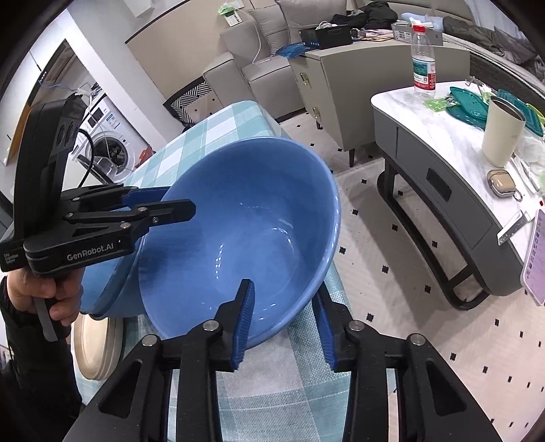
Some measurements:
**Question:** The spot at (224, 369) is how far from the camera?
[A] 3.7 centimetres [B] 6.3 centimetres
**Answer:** [B]

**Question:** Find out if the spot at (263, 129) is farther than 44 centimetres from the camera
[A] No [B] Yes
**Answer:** [A]

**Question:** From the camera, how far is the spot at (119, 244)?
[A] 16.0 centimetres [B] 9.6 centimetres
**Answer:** [B]

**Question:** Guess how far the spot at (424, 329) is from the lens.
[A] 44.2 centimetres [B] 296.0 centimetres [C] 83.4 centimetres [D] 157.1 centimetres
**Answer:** [A]

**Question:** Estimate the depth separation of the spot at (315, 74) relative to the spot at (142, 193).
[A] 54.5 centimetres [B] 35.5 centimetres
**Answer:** [B]

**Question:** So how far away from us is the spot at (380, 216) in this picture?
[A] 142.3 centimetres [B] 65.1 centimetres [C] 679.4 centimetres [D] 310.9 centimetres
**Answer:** [B]

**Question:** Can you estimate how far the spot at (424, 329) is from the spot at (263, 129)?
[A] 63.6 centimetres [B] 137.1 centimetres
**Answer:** [A]

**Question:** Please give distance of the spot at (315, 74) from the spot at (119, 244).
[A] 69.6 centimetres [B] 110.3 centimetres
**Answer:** [A]

